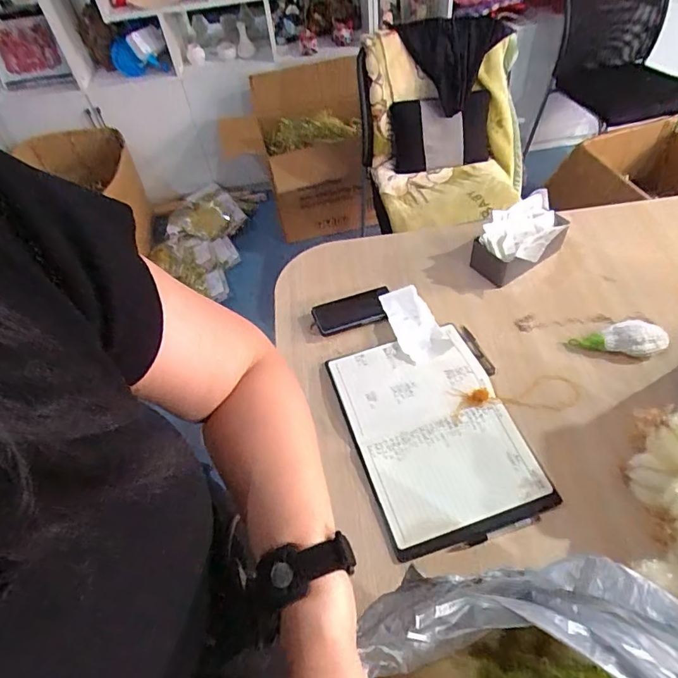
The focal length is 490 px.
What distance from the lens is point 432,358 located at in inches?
33.56

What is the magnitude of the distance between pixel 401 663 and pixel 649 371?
64.3 cm

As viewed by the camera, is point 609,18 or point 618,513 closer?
point 618,513

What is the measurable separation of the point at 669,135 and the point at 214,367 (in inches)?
83.81

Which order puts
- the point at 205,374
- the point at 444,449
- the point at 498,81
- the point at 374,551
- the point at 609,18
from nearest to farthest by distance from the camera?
the point at 205,374
the point at 374,551
the point at 444,449
the point at 498,81
the point at 609,18

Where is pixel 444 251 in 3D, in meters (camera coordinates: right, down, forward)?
(0.229, -0.189, 1.056)

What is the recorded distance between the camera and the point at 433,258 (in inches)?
40.25

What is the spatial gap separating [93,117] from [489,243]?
80.59 inches

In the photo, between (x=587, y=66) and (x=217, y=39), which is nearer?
(x=587, y=66)

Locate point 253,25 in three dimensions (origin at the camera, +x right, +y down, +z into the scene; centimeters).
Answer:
(-35.9, -131.4, 204.7)

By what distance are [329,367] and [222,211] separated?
1520 millimetres

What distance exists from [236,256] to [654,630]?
1922 millimetres

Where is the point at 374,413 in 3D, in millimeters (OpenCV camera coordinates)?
(59, 123, 806)

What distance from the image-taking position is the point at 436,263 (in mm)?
1020

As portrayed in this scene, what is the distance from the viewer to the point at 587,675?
456mm

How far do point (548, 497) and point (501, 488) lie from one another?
6.7cm

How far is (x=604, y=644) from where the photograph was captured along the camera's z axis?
0.405 m

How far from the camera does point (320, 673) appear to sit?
0.282 m

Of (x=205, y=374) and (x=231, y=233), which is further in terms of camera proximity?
(x=231, y=233)

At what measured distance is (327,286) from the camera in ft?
3.338

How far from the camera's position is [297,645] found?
0.295 meters

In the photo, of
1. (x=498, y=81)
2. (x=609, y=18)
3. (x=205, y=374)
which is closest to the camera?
(x=205, y=374)

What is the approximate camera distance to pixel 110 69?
2127 millimetres
